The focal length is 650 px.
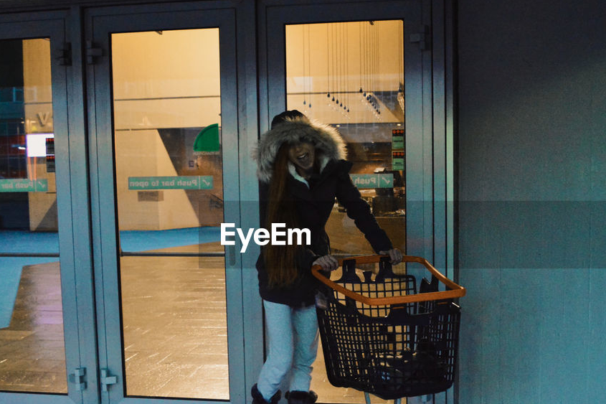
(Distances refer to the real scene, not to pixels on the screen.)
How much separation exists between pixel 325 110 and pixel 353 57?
1.24ft

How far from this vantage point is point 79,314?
14.8 ft

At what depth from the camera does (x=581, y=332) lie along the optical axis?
3027 mm

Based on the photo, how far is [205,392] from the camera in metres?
4.40

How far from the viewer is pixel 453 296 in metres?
2.92

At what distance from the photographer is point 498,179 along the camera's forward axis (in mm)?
3592

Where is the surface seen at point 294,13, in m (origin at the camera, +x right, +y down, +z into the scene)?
(-0.05, -1.19, 4.21)

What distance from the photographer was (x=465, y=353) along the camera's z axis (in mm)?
3881

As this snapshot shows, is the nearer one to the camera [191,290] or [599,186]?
[599,186]

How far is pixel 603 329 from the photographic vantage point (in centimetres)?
290

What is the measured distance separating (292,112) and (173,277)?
4.94ft

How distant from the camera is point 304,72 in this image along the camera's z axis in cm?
421

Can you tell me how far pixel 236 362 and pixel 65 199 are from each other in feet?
5.27

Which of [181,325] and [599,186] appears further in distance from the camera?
[181,325]

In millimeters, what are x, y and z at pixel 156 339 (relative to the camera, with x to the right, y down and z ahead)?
(-1037, 980, 4630)

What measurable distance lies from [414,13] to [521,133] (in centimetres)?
112

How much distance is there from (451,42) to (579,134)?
123 centimetres

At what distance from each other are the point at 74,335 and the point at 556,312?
317 centimetres

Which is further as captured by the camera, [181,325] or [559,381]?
[181,325]

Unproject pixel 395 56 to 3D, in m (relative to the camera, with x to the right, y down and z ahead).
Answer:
(0.58, -0.91, 4.10)

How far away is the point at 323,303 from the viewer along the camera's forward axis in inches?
127
